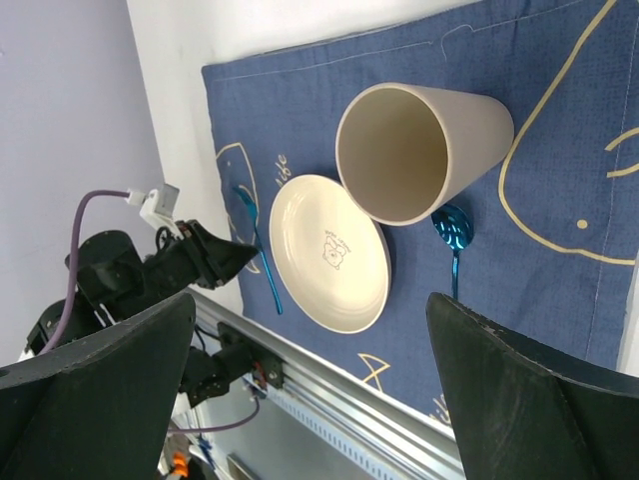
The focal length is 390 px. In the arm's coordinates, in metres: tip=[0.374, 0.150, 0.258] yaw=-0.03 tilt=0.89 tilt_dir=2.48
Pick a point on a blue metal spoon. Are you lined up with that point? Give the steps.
Blue metal spoon: at (453, 225)
Where the gripper would land if lowered vertically: (526, 188)
Error right in the picture ~ -0.049 m
Error up in the picture ~ -0.040 m
Picture right, in the arm's axes = (cos(yaw), sin(yaw)) = (cos(-0.03), sin(-0.03)) = (1.000, -0.030)
Picture up, in the arm's axes = (-sin(yaw), cos(yaw)) = (0.030, 1.000)
Move = error right * picture right + error up * picture up = -0.049 * (1.000, -0.030) + (-0.040) * (0.030, 1.000) = (-0.050, -0.039) m
Target = tip + move = (0.374, 0.150) + (-0.050, -0.039) = (0.324, 0.111) m
Distance to move = sqrt((-0.050)**2 + (-0.039)**2) = 0.063 m
Lined up (within 0.02 m)? 0.063 >= 0.02, so no
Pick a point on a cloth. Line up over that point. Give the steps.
Cloth: at (546, 264)
Where the gripper would land if lowered vertically: (526, 188)
Error right in the picture ~ 0.027 m
Error up in the picture ~ -0.057 m
Picture right, in the arm's axes = (cos(yaw), sin(yaw)) = (cos(-0.03), sin(-0.03)) = (1.000, -0.030)
Picture up, in the arm's axes = (-sin(yaw), cos(yaw)) = (0.030, 1.000)
Move = error right * picture right + error up * picture up = 0.027 * (1.000, -0.030) + (-0.057) * (0.030, 1.000) = (0.025, -0.058) m
Target = tip + move = (0.374, 0.150) + (0.025, -0.058) = (0.399, 0.092) m
Distance to move = sqrt(0.025**2 + (-0.058)**2) = 0.063 m
Lined up before moving (within 0.02 m)? 0.063 >= 0.02, so no
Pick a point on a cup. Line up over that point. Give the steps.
Cup: at (413, 144)
Where the gripper would land if lowered vertically: (526, 188)
Error right in the picture ~ -0.074 m
Error up in the picture ~ 0.031 m
Picture right, in the arm's axes = (cos(yaw), sin(yaw)) = (cos(-0.03), sin(-0.03)) = (1.000, -0.030)
Picture up, in the arm's axes = (-sin(yaw), cos(yaw)) = (0.030, 1.000)
Move = error right * picture right + error up * picture up = -0.074 * (1.000, -0.030) + 0.031 * (0.030, 1.000) = (-0.073, 0.033) m
Target = tip + move = (0.374, 0.150) + (-0.073, 0.033) = (0.301, 0.183) m
Distance to move = sqrt((-0.073)**2 + 0.033**2) = 0.080 m
Lined up before moving (within 0.02 m)? 0.080 >= 0.02, so no
